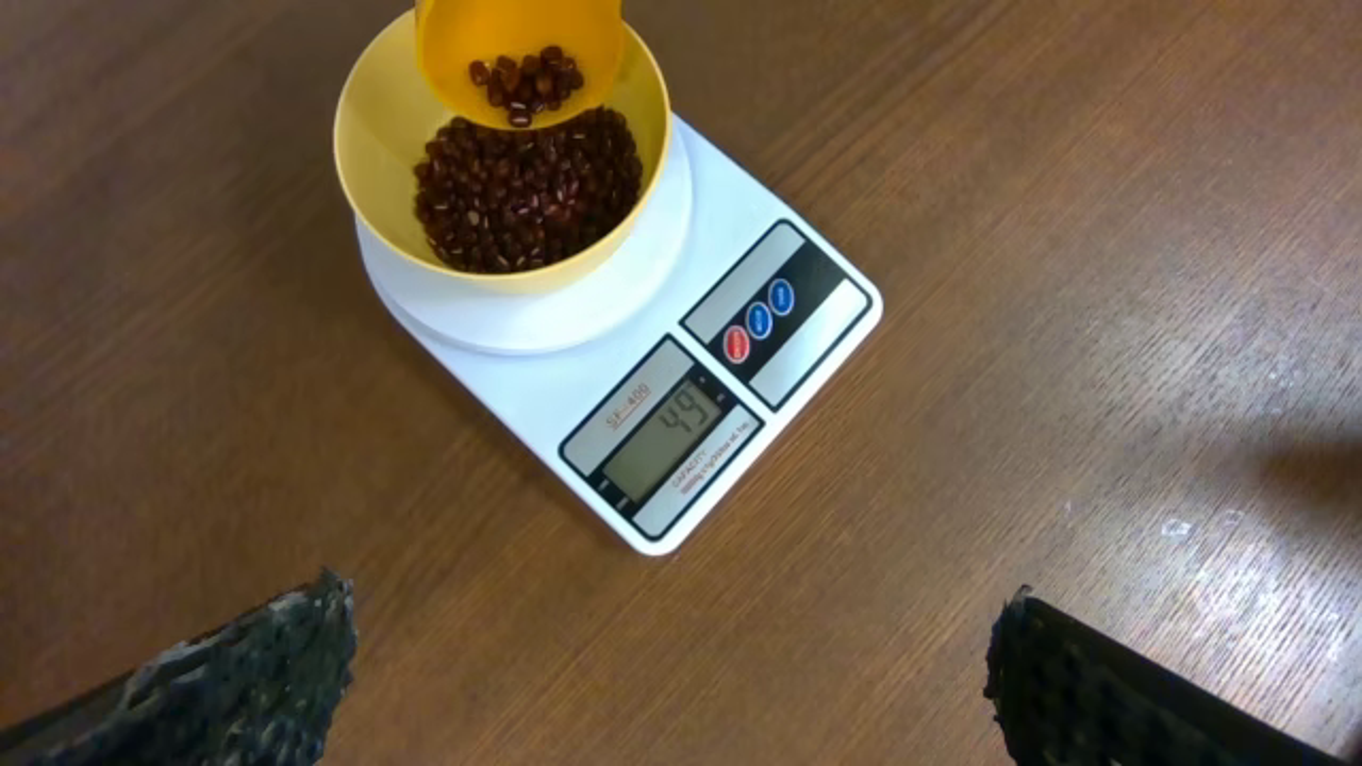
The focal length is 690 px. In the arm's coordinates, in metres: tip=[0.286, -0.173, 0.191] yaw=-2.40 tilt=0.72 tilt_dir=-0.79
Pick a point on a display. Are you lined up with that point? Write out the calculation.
Display: pixel (679, 418)
Where the gripper would land, going straight down: (691, 591)
Gap right in the image ≈ -0.005 m
Gap up in the image ≈ 0.070 m
Image right, in the arm's axes = (cos(yaw), sin(yaw)) = (cos(-2.40), sin(-2.40)) = (-0.737, -0.675)
Image up, in the arm's axes = (-sin(yaw), cos(yaw)) = (0.675, -0.737)
Move = gap right × image right + gap up × image up = -0.005 × (-0.737, -0.675) + 0.070 × (0.675, -0.737) = (0.051, -0.048) m
Target = tip + move = (0.286, -0.173) + (0.051, -0.048) = (0.337, -0.221) m
Length of the move = √(0.051² + (-0.048)²) = 0.070 m
Lined up (within 0.02 m)? 0.070 ≥ 0.02, so no
